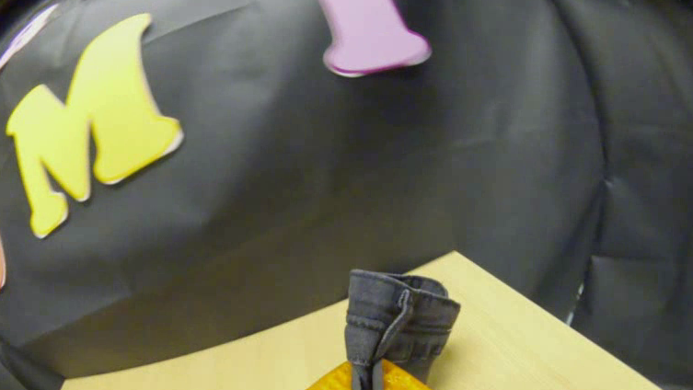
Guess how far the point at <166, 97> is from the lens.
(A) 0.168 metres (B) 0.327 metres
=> B
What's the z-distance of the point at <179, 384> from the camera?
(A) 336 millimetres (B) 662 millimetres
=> A
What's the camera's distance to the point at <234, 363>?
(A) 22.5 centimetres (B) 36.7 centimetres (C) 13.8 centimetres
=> B
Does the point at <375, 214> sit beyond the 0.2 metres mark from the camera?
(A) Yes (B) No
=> A
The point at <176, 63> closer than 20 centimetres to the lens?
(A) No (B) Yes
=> A
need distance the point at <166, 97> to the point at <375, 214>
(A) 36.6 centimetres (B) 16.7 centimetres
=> A
